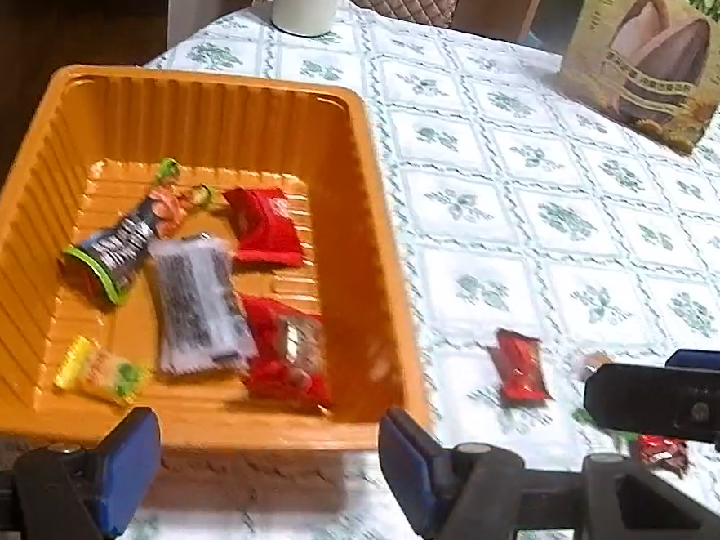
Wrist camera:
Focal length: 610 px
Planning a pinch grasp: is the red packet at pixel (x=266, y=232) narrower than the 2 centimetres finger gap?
no
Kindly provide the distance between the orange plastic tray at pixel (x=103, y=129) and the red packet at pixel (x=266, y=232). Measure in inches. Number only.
5.7
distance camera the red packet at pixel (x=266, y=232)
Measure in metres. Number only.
0.371
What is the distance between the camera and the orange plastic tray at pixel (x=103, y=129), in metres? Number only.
0.412
